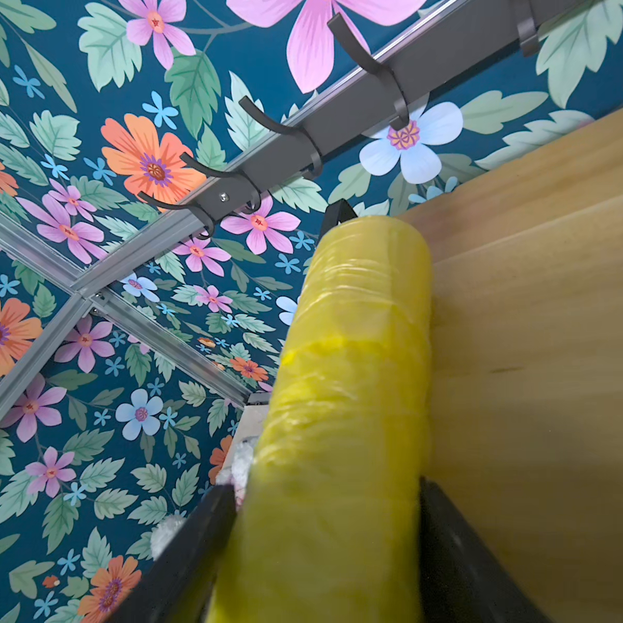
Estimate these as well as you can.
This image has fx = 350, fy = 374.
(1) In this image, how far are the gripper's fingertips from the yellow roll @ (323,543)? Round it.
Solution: Close to 0.03 metres.
